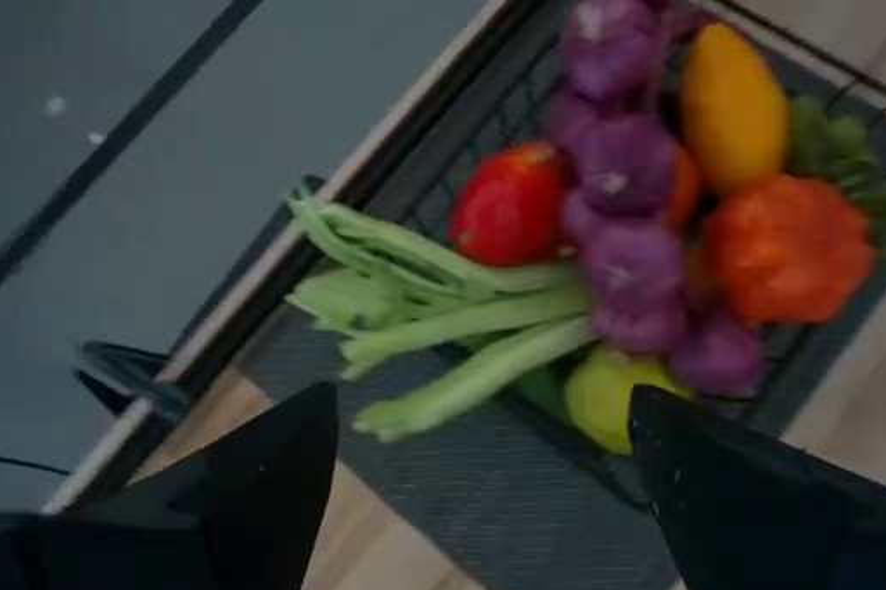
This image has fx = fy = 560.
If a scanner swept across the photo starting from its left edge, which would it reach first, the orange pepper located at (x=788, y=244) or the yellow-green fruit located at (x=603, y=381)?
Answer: the yellow-green fruit
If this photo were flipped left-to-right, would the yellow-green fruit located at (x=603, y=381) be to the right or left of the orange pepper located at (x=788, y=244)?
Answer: right
